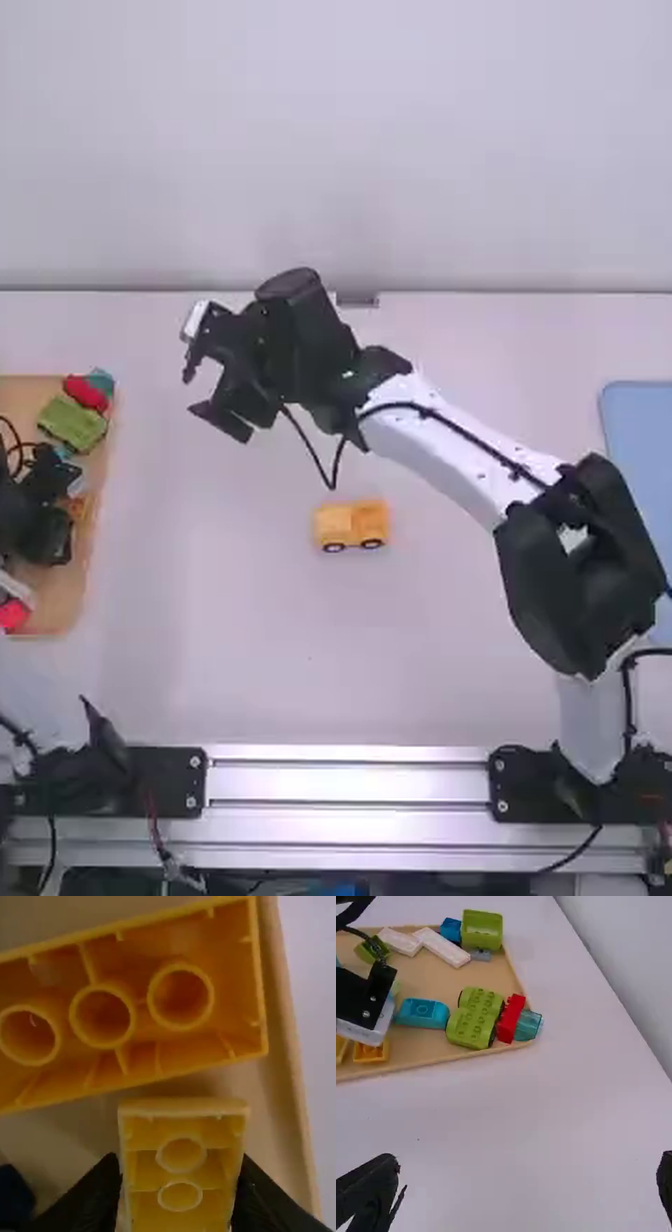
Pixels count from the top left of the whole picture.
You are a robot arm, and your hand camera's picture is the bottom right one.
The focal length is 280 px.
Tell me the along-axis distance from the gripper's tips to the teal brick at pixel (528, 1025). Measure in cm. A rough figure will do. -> Along the tool axis, the teal brick at pixel (528, 1025) sits beyond the tool tip by 28cm.
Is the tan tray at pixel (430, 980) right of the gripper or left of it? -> Relative to my fingers, the tan tray at pixel (430, 980) is on my left.
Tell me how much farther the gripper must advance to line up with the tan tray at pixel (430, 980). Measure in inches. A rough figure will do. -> Moving straight along its axis, the tool tip reaches the level of the tan tray at pixel (430, 980) after 14in.
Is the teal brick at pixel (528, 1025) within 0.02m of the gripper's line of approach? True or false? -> false
